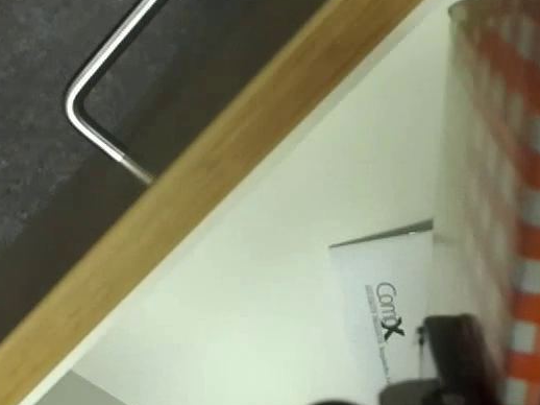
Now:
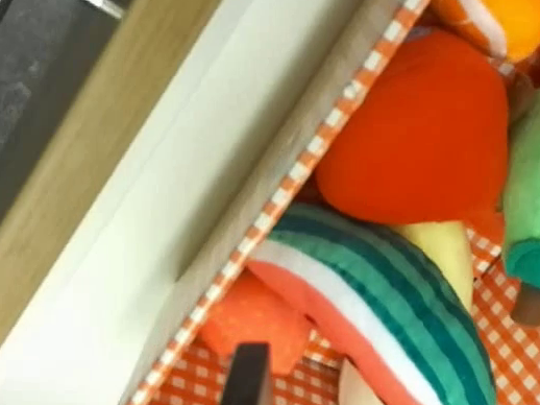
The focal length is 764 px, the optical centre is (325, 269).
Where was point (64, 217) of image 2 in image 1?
[261, 141]
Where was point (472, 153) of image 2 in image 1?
out of view
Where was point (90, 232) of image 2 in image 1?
[270, 166]
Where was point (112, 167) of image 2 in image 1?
[321, 98]
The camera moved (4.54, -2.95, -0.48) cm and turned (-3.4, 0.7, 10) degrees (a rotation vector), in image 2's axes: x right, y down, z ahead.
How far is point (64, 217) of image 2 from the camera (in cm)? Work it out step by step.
Match in image 1: (261, 141)
Lens distortion: small
Corrected for the turn = (261, 141) rotated by (3.4, -0.7, -10) degrees = (225, 108)
Disparity in x = 225 - 64 = 161 px
Pixels from centre = 225 - 325 = -100 px
Depth = (focal length * move right - pixels from centre * move ahead) / disparity = (764 * 4.54 - (-100) * (-0.48)) / 161 = (3468.56 - 48) / 161 = 3420.56 / 161 = 21.2 cm
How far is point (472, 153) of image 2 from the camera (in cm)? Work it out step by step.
Match in image 1: out of view, so can't triangulate
Depth by eye ≈ 27.7 cm
